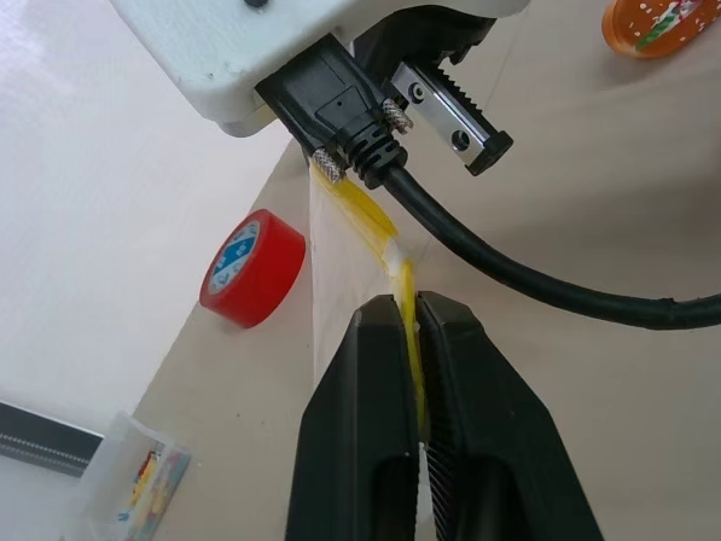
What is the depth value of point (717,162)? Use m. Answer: around 0.194m
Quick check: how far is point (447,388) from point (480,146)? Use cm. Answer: around 8.8cm
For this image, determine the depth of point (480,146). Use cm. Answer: around 13.4cm
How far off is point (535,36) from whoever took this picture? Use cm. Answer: around 35.2cm
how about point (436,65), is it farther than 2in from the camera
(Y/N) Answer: Y
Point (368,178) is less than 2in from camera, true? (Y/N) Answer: N
